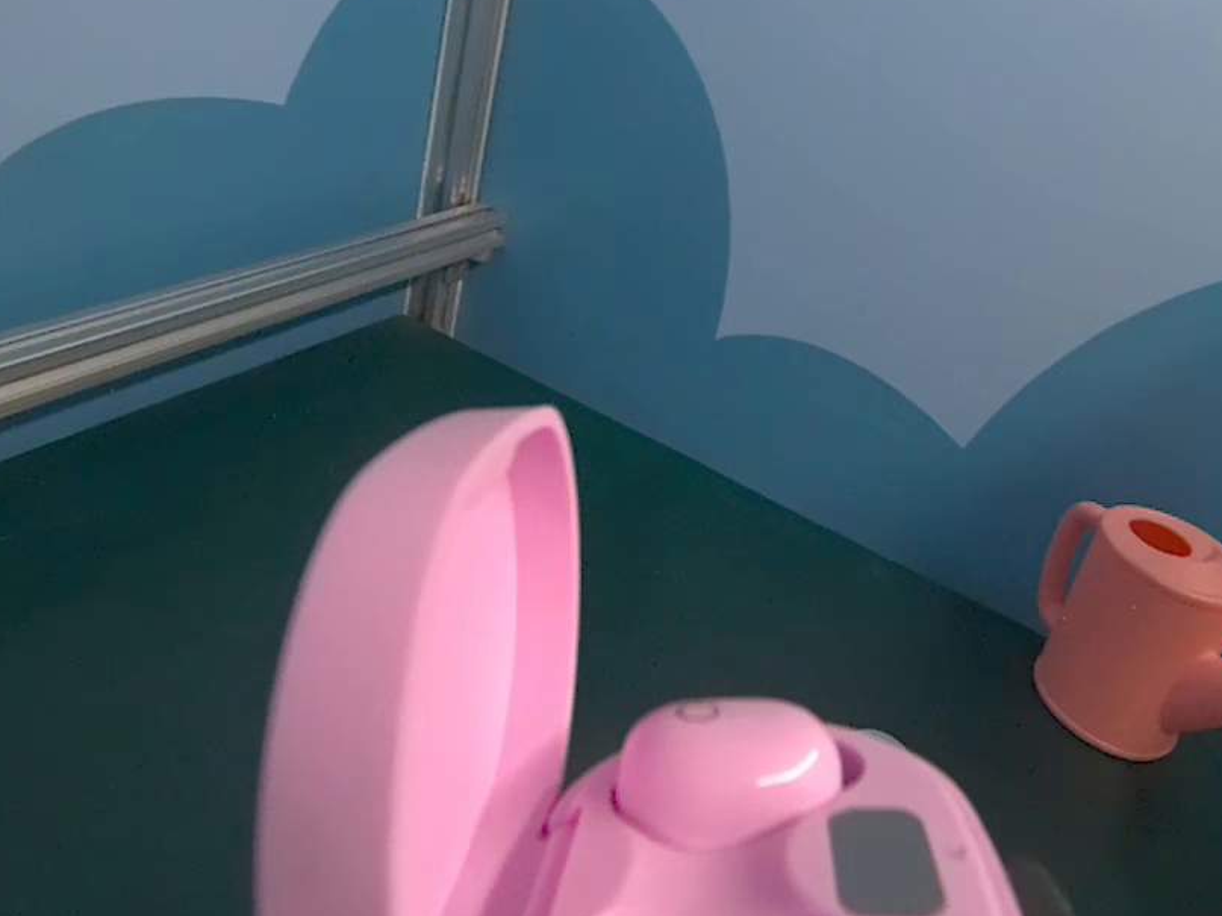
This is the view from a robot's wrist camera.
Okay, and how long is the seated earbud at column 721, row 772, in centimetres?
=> 1.9 cm
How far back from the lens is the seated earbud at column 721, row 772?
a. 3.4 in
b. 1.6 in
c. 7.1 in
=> a
